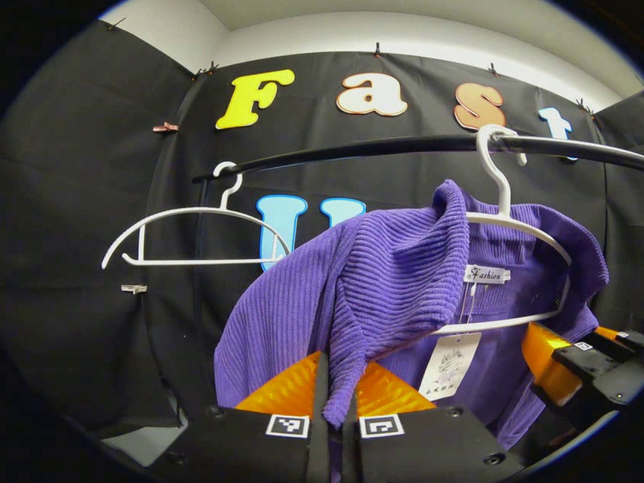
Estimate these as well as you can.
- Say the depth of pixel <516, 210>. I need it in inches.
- roughly 6.9 inches
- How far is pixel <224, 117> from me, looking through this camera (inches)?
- roughly 30.8 inches
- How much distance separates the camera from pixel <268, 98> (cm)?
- roughly 74.8 centimetres
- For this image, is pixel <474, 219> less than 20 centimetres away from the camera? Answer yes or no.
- yes
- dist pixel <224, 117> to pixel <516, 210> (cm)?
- roughly 97.7 centimetres
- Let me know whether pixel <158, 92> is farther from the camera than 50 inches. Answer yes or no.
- no
